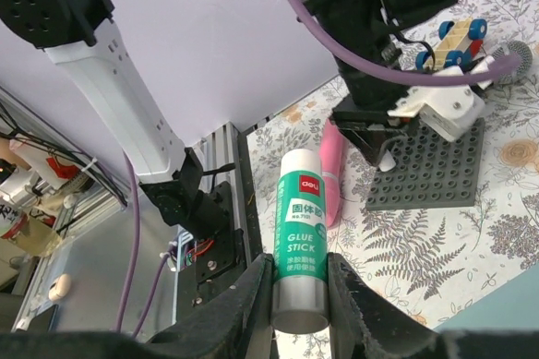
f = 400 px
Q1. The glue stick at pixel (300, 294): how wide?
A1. 18 mm

